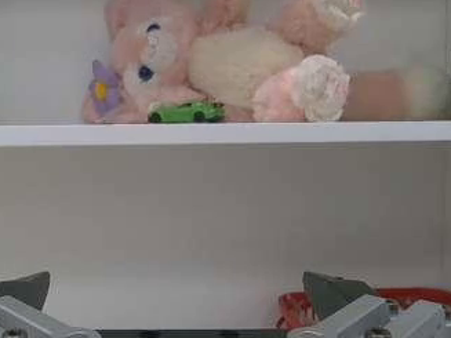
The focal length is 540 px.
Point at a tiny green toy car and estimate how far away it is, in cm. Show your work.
Position in the image: (186, 111)
Opposite edges: (150, 114), (223, 111)
Span in the image = √((223 - 150)² + (114 - 111)²) = 73 px
Physical span ≈ 7.7 cm
Depth = focal length × physical span / span in the image = 540 × 7.7 / 73 = 57.0 cm
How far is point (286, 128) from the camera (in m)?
0.493
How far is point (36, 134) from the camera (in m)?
0.480
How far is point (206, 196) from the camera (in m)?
0.736
